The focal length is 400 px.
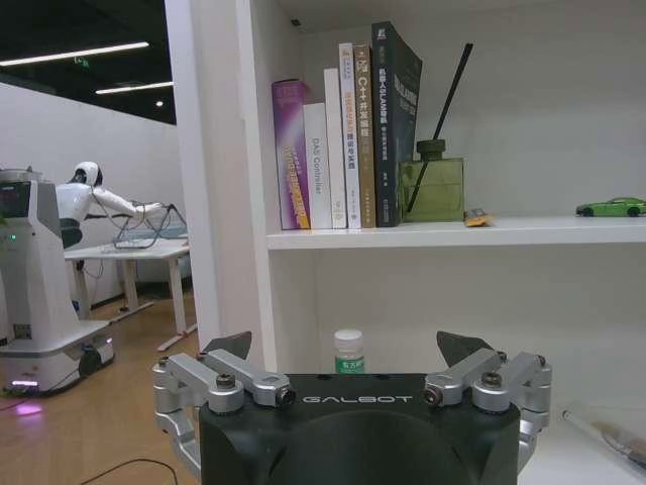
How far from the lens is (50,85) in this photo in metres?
5.78

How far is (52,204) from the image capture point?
239.0cm

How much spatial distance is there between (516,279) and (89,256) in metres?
2.94

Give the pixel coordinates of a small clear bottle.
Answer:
[347, 344]

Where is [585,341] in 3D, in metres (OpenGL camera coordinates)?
(0.450, -0.163, -0.680)

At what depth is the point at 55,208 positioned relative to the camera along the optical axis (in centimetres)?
240.6

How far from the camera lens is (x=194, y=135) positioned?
774mm

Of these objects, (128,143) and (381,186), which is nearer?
(381,186)

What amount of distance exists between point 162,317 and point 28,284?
1474mm

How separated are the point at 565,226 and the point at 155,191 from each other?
199.08 inches

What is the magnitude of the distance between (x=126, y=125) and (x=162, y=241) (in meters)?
2.06

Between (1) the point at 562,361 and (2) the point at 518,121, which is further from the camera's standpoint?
(1) the point at 562,361

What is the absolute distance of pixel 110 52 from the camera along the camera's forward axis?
595.9 cm

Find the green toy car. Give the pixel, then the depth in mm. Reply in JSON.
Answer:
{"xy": [612, 206], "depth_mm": 517}

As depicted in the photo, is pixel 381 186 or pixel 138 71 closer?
pixel 381 186

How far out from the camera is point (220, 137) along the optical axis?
77.3 centimetres

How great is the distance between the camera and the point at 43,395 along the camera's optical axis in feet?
7.79

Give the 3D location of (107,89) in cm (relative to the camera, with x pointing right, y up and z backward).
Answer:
(-328.7, 238.0, -599.6)

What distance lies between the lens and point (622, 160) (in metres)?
0.63
